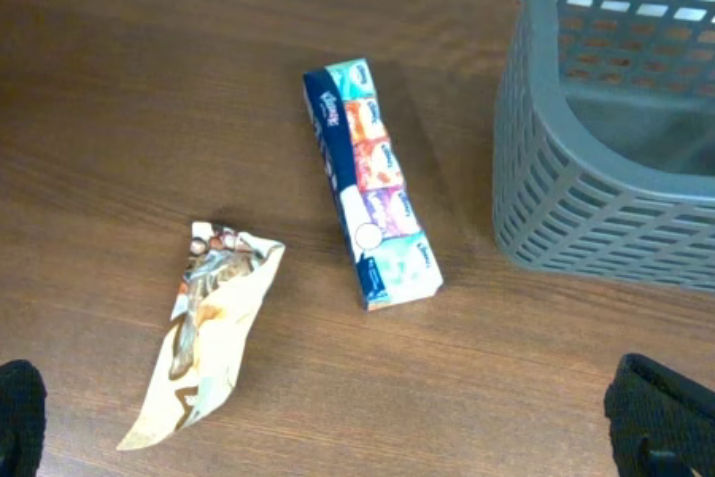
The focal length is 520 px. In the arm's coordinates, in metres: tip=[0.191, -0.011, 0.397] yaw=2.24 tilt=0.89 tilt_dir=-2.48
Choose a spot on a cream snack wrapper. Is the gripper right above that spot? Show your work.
Cream snack wrapper: at (234, 259)
Where the gripper would land: (341, 434)
Offset right in the image ≈ -0.102 m
Offset up in the image ≈ 0.146 m
Image right, in the arm's axes = (cos(yaw), sin(yaw)) = (cos(2.24), sin(2.24)) = (-0.620, 0.784)
Image up, in the arm's axes = (-sin(yaw), cos(yaw)) = (-0.784, -0.620)
Move = offset right × image right + offset up × image up = -0.102 × (-0.620, 0.784) + 0.146 × (-0.784, -0.620) = (-0.051, -0.170) m
New position = tip + move = (0.191, -0.011) + (-0.051, -0.170) = (0.140, -0.181) m
Length of the move = √((-0.051)² + (-0.170)²) = 0.177 m
Lined up (within 0.02 m)? 0.177 ≥ 0.02, so no
